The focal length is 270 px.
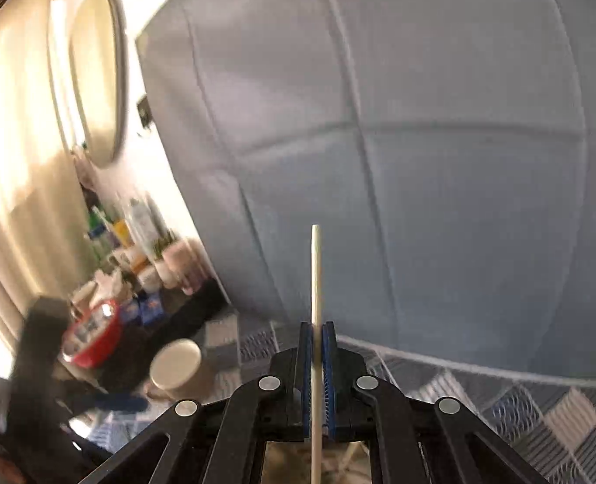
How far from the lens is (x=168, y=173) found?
0.481 m

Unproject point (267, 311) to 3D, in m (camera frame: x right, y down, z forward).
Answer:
(-0.060, 0.135, 0.505)

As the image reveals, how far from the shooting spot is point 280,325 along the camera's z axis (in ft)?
1.605

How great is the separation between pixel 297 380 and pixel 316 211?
0.243 m

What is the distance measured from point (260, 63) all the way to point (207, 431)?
1.032 ft

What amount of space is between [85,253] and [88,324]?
0.479 m

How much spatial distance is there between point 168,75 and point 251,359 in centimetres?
50.5

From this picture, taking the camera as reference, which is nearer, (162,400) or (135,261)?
(162,400)

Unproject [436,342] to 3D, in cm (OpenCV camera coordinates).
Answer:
(18.3, 13.0, 30.1)

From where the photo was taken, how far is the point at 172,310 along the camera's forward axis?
1.675 ft

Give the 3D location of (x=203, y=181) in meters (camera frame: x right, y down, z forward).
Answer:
(-0.157, -0.102, 0.418)

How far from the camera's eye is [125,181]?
2.090 ft

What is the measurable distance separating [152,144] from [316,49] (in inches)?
16.12

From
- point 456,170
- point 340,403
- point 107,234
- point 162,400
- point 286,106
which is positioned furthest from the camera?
point 107,234

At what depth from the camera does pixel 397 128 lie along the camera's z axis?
0.207 meters

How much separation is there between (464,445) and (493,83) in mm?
224

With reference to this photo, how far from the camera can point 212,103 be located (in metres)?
0.317

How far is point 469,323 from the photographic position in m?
0.255

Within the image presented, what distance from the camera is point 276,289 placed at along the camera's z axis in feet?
1.462

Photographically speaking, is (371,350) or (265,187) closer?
(265,187)

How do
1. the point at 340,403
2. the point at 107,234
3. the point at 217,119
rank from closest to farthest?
1. the point at 340,403
2. the point at 217,119
3. the point at 107,234

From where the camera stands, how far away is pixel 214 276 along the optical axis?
1.889ft
